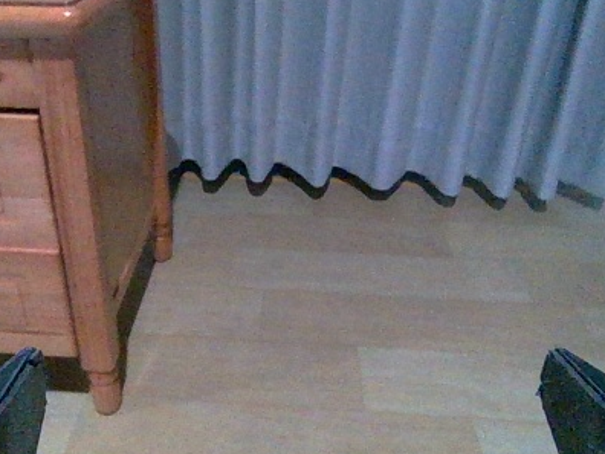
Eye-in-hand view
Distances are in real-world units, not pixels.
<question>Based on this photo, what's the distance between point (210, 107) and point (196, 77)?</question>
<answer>around 2.4 inches</answer>
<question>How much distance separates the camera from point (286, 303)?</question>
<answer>around 38.6 inches</answer>
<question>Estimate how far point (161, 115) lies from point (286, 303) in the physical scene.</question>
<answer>around 13.9 inches</answer>
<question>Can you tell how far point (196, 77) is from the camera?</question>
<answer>around 42.8 inches</answer>
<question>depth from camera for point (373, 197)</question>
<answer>around 51.8 inches</answer>
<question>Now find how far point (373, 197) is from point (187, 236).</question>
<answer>around 16.4 inches</answer>
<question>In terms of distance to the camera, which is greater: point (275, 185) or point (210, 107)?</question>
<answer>point (275, 185)</answer>
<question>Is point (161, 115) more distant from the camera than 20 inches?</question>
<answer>yes</answer>
